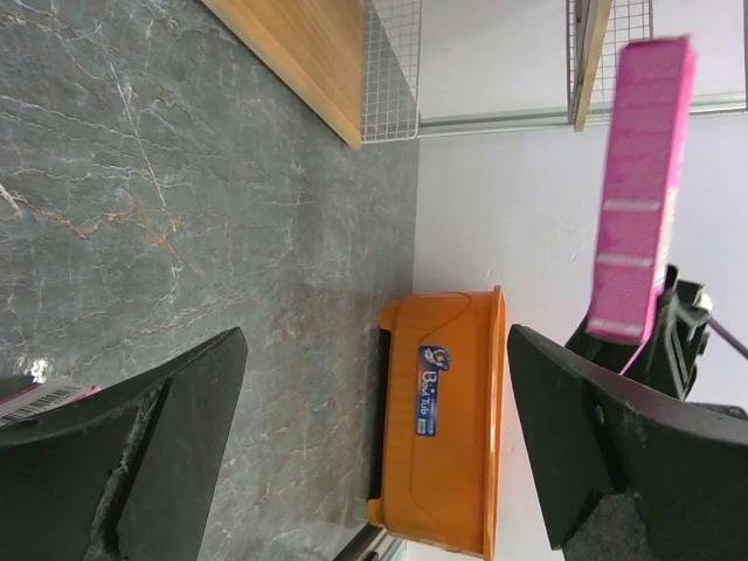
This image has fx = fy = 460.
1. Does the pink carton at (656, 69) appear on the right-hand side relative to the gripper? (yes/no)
Yes
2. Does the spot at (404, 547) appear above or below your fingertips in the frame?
Below
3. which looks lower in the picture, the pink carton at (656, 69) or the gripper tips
The gripper tips
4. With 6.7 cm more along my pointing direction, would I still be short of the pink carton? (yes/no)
Yes
